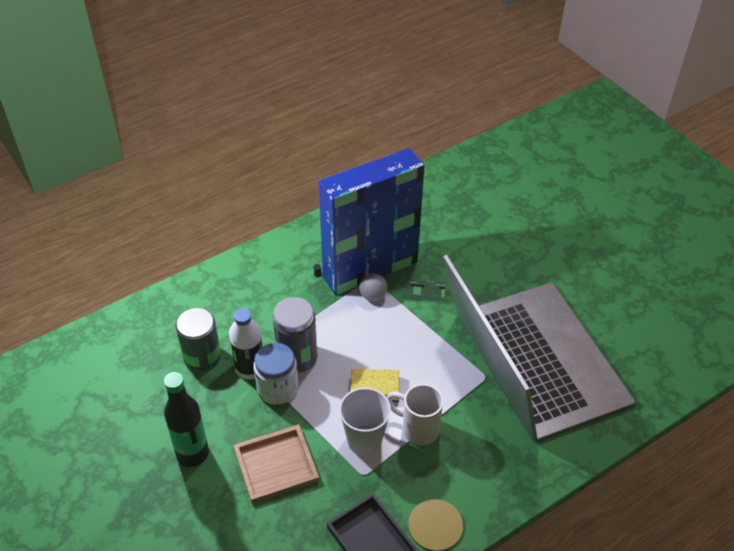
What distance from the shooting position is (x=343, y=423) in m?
1.64

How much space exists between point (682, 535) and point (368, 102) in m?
1.91

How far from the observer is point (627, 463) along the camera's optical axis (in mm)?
2551

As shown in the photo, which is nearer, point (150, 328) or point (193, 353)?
point (193, 353)

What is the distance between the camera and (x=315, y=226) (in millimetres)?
2078

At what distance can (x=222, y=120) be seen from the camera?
136.43 inches

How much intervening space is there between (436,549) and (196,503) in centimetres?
42.4

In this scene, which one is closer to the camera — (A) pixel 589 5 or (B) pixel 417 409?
(B) pixel 417 409

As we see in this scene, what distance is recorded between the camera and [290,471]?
168.1cm

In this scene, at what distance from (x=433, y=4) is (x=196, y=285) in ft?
7.87

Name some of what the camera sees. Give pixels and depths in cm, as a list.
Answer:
- ball (373, 287): 189.5 cm
- jar (276, 373): 169.8 cm

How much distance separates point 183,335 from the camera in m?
1.75

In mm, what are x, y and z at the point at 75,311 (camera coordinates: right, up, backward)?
(-891, -111, -2877)

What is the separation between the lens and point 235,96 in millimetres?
3555

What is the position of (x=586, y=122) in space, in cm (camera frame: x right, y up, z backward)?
(53.8, 37.4, -231.2)

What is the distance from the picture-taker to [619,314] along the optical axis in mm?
1923

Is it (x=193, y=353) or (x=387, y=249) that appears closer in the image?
(x=193, y=353)

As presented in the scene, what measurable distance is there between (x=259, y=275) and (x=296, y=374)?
317 millimetres
